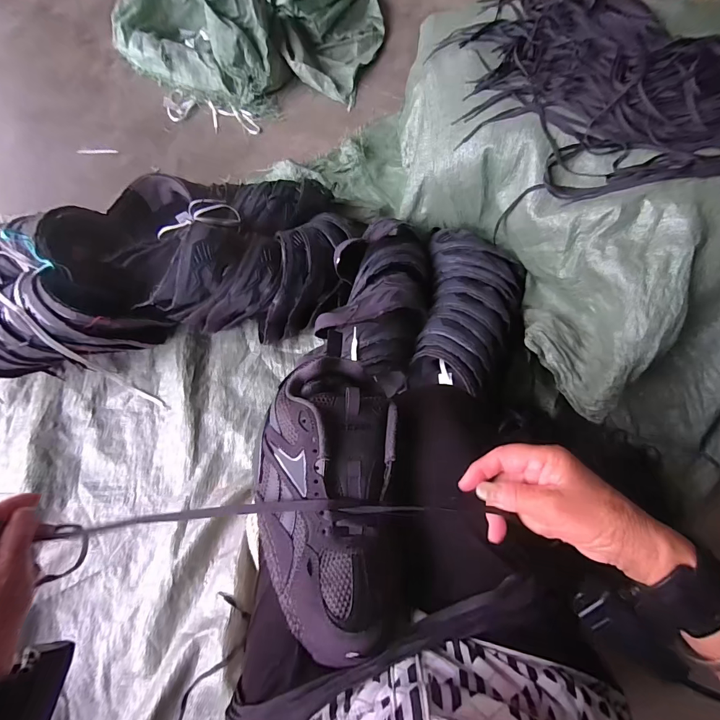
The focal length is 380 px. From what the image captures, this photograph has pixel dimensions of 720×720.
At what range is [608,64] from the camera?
1.974 ft

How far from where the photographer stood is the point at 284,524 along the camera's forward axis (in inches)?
12.70

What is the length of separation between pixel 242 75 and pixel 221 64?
6.3cm

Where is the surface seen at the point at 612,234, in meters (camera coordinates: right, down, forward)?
(0.391, -0.195, 0.576)

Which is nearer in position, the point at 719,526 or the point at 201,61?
the point at 719,526

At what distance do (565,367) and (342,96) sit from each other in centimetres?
99.9

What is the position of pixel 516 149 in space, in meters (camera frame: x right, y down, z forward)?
(0.272, -0.365, 0.646)

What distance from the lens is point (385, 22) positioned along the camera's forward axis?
123.7 cm

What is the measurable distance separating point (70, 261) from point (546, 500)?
91.6 cm

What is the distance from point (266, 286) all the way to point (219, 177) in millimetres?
479

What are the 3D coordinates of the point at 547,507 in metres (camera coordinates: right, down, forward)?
(0.139, 0.109, 0.281)

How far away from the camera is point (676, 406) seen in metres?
0.717

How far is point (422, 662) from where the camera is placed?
0.306 meters

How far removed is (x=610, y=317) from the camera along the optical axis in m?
0.591

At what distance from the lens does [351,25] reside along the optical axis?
1.229 m

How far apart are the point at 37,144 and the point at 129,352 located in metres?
0.762

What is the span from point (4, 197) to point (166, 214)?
55.5 centimetres

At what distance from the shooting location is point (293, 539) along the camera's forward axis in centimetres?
31.7

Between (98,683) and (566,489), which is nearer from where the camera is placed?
(566,489)

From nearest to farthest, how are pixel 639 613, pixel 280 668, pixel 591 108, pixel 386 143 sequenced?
pixel 639 613
pixel 280 668
pixel 591 108
pixel 386 143

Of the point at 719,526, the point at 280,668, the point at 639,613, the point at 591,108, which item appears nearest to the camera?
the point at 639,613

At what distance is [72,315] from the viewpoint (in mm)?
667

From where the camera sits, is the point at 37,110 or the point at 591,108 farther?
the point at 37,110
